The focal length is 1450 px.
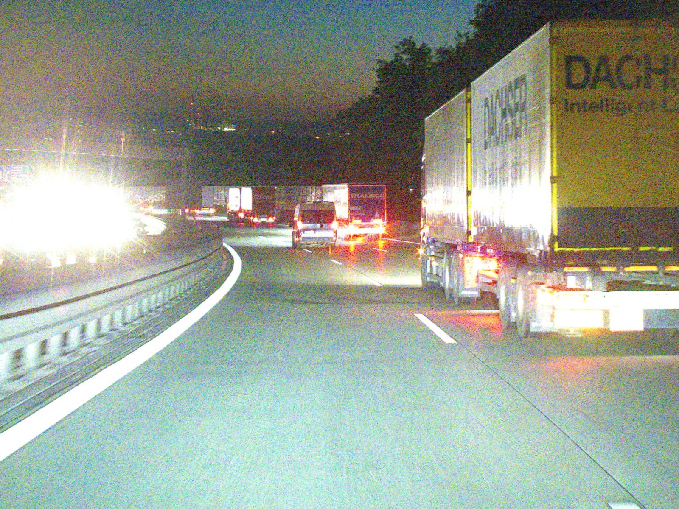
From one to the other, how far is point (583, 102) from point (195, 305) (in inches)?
564

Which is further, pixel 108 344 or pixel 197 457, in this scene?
pixel 108 344

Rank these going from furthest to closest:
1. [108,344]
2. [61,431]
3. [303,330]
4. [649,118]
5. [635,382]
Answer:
[303,330] → [108,344] → [649,118] → [635,382] → [61,431]

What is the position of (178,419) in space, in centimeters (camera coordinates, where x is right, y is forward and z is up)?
(-129, 1170, -131)

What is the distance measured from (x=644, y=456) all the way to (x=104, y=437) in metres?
3.91

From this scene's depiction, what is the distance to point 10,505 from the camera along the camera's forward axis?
26.5ft

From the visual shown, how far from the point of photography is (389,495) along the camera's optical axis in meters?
8.38

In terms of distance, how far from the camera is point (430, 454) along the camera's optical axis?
388 inches

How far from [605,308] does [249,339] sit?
5818mm

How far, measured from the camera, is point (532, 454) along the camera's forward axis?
32.2 feet

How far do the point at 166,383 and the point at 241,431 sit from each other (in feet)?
12.0

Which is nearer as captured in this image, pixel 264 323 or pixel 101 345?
pixel 101 345

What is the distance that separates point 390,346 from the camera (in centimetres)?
1902

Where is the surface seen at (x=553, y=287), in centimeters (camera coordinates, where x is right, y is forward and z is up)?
(270, 1833, -42)

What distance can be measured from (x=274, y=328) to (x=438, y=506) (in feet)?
47.0

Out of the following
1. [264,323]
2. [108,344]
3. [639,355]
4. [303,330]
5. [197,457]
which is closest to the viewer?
[197,457]

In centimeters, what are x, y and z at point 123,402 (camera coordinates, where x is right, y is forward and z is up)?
(-191, 1289, -130)

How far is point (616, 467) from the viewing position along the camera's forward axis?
9279mm

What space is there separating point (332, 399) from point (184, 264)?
15.2 meters

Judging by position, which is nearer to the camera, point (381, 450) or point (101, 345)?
point (381, 450)

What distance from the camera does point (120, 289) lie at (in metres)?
20.8

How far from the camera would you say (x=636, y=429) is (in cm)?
1104

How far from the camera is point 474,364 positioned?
16.4m
